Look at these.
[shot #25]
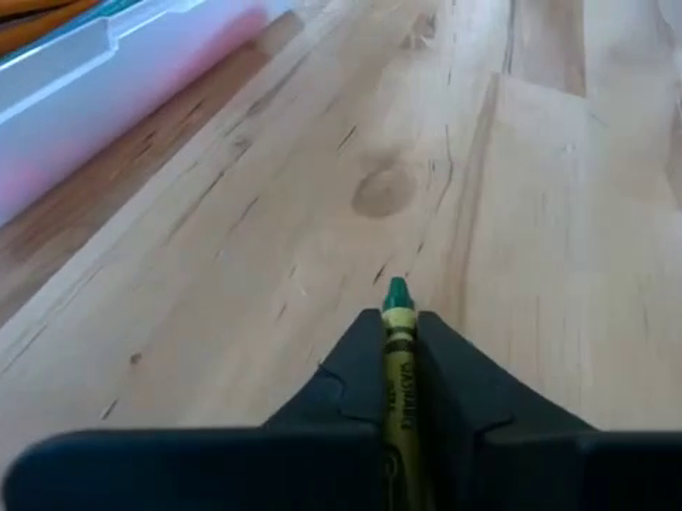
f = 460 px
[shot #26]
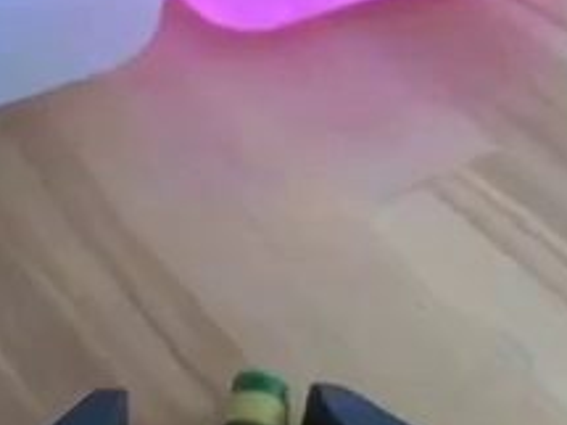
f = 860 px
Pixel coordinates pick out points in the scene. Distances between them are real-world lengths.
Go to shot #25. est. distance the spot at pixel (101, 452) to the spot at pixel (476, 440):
47 millimetres
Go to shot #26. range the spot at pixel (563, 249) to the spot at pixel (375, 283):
33 millimetres
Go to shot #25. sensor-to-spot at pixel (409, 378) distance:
93 millimetres
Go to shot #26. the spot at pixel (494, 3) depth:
198 millimetres
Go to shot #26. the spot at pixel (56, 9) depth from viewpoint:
131 millimetres
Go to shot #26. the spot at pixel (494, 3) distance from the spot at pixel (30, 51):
107 millimetres
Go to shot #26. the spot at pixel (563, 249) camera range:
145 millimetres
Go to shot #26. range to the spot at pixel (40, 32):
133 millimetres
